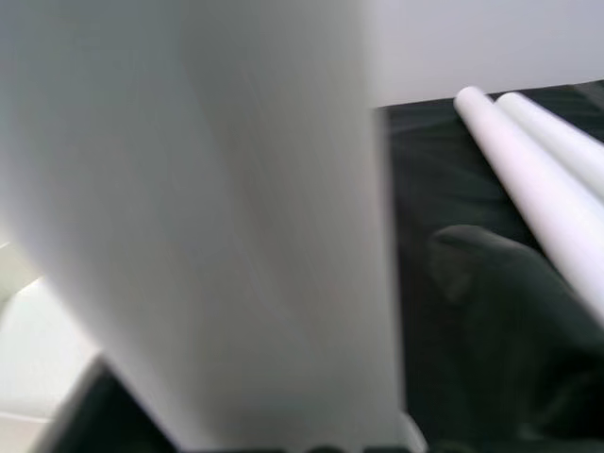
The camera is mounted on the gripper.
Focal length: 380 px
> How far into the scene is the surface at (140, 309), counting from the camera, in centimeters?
6.0 centimeters.
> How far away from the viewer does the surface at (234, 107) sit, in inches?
2.2 inches.
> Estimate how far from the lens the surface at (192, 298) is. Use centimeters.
5.9 centimeters.
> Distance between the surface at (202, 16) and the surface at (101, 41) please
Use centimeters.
2.1 centimeters.
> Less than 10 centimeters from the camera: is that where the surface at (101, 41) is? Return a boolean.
True
